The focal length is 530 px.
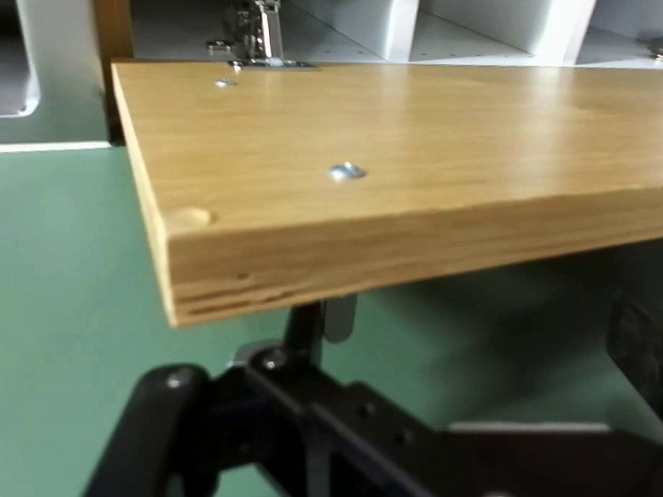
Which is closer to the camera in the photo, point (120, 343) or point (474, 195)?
point (474, 195)

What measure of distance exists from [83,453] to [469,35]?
568 millimetres

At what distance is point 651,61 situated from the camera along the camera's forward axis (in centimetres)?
57.6

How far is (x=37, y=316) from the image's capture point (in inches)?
8.84

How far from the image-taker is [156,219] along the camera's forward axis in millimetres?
108

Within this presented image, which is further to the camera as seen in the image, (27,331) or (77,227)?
(77,227)

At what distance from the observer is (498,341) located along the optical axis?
241mm

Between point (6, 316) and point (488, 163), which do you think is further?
point (6, 316)

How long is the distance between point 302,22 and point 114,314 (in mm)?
430

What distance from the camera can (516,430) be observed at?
95mm

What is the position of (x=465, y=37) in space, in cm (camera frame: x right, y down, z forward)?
(14.9, -23.4, 58.2)

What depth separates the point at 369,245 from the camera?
0.116m

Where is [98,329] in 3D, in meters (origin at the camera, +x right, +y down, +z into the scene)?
(-0.094, 0.033, 0.222)

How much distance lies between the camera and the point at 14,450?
0.173 metres

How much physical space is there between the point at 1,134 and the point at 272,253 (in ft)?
0.995

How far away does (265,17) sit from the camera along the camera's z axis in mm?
352

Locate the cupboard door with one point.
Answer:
(474, 131)

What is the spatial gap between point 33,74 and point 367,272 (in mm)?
297
